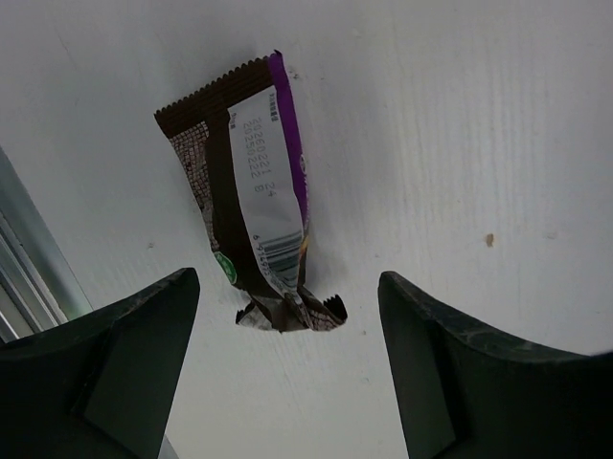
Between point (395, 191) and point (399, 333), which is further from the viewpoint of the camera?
point (395, 191)

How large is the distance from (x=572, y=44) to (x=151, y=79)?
0.167 metres

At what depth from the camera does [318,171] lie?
0.167m

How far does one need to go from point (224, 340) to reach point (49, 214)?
108mm

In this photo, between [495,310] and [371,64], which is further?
[495,310]

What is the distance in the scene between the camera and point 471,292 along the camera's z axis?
192mm

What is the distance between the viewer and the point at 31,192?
17.2cm

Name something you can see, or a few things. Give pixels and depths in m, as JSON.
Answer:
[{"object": "similar rail", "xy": [28, 276], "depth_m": 0.191}]

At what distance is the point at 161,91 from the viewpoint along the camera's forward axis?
15.4cm

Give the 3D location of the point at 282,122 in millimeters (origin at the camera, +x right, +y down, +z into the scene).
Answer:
(-6, -40, 136)

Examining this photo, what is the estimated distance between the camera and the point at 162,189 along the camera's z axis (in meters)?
0.171

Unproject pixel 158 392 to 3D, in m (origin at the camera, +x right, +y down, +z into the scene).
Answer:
(-0.042, 0.047, 0.110)

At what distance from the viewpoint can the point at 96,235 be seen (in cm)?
18.1

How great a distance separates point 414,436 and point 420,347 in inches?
1.04

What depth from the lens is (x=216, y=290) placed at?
19.3cm

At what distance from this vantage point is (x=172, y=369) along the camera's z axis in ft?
0.401

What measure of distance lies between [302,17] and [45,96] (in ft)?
0.363

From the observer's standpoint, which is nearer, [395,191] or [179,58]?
[179,58]
